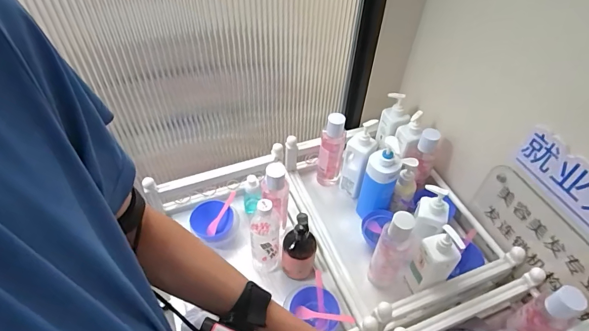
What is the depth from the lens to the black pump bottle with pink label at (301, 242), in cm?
76.4
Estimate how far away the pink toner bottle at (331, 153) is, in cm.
95.2
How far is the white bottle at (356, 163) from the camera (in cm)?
92.2
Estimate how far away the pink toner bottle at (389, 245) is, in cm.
75.5
